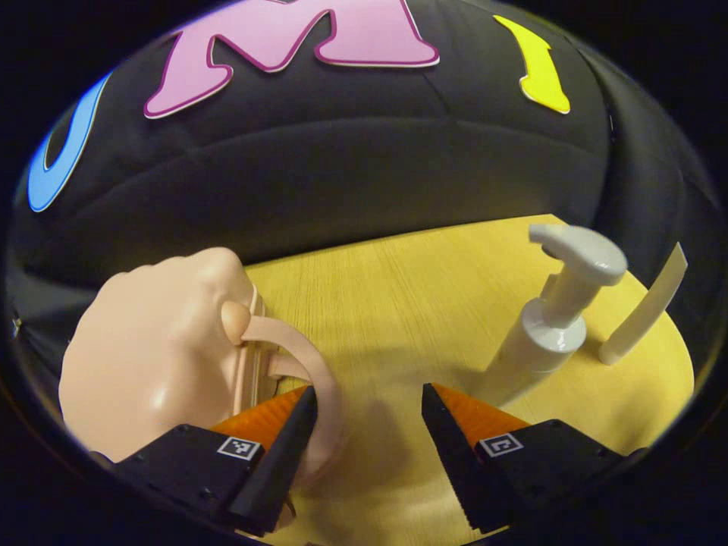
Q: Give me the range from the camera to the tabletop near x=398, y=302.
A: 12.5in.
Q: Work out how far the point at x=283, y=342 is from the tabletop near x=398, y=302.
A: 7.4in.
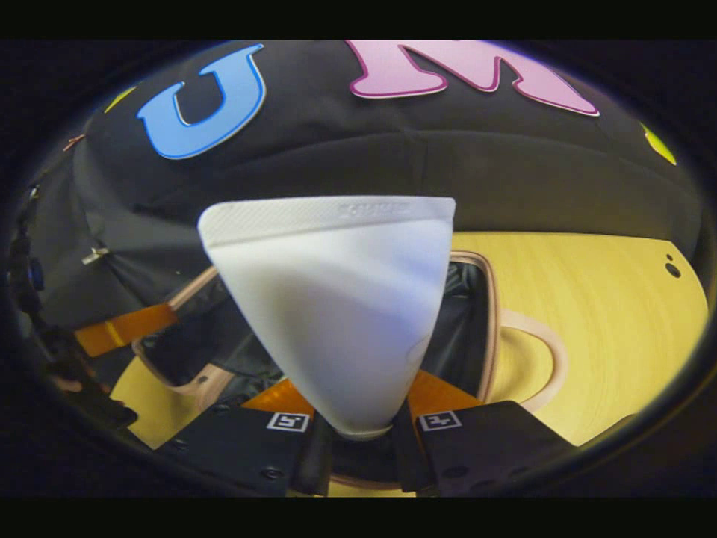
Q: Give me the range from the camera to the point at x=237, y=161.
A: 13.2in.
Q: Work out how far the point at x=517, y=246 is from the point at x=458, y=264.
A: 6.7in.
